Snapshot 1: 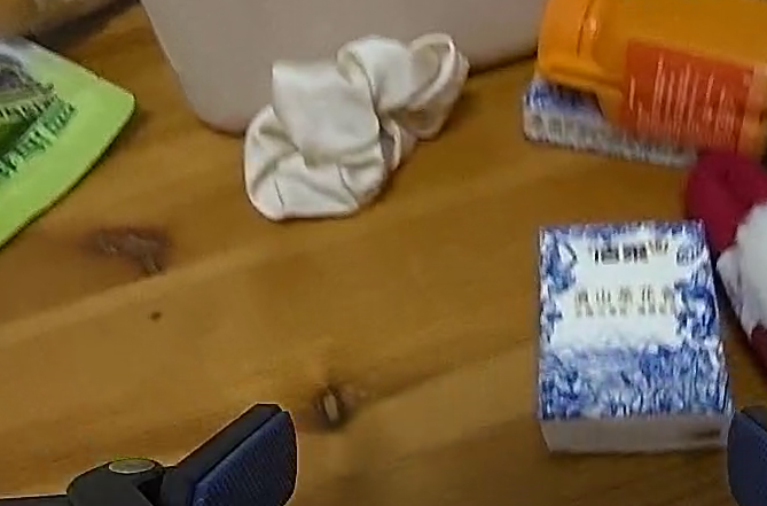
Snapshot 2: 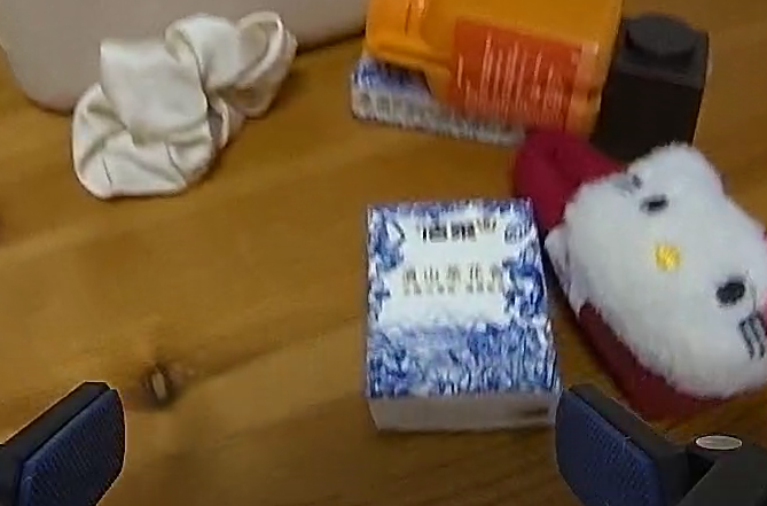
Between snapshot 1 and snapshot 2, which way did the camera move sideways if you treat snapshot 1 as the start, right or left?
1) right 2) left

1

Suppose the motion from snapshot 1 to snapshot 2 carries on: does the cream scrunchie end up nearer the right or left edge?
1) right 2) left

2

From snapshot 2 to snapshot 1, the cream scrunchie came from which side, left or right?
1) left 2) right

1

